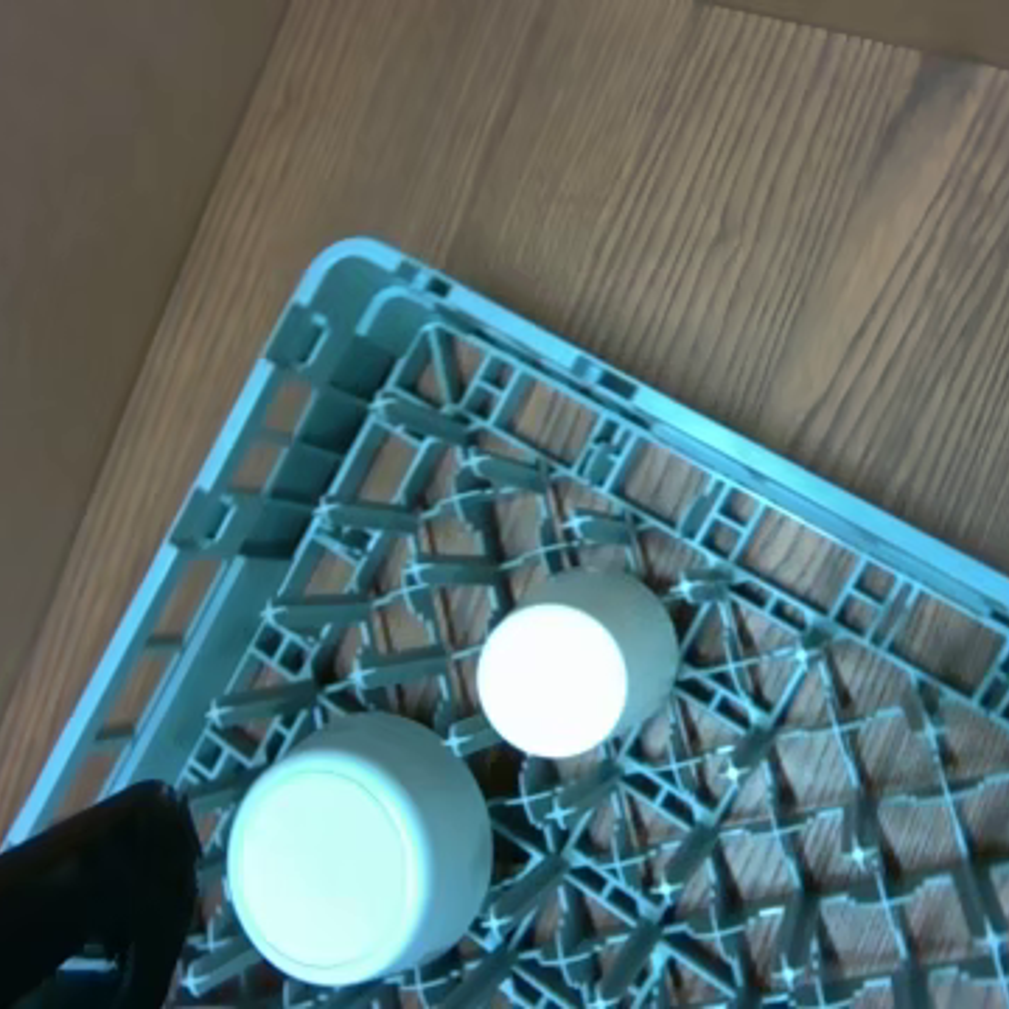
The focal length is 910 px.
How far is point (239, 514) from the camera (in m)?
0.431
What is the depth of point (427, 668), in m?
0.467
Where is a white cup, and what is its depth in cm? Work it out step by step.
Position in the image: (360, 845)
Edge pixels: (245, 931), (473, 779)
Span in pixels = √((473 − 245)² + (931 − 779)²) = 274 px
Real span ≈ 11.4 cm
Distance = focal length × real span / span in pixels = 910 × 11.4 / 274 = 37.9 cm
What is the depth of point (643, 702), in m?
0.358
